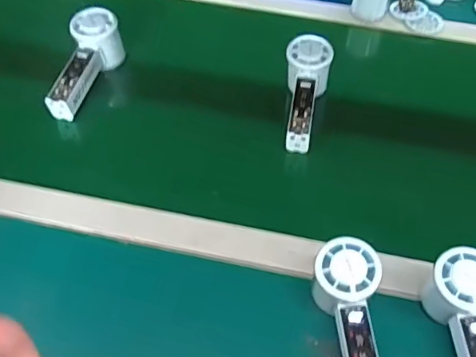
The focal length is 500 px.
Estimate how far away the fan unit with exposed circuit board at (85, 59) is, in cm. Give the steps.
Endpoints: (105, 7), (67, 122)
Real span ≈ 15.4 cm
Apparent span = sqrt((105 - 67)^2 + (122 - 7)^2) = 121 px
Distance from the camera = focal length * real span / apparent span = 500 * 15.4 / 121 = 63.6 cm
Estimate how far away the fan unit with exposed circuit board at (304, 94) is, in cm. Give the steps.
Endpoints: (307, 34), (305, 154)
Real span ≈ 14.9 cm
Apparent span = sqrt((307 - 305)^2 + (154 - 34)^2) = 120 px
Distance from the camera = focal length * real span / apparent span = 500 * 14.9 / 120 = 62.1 cm
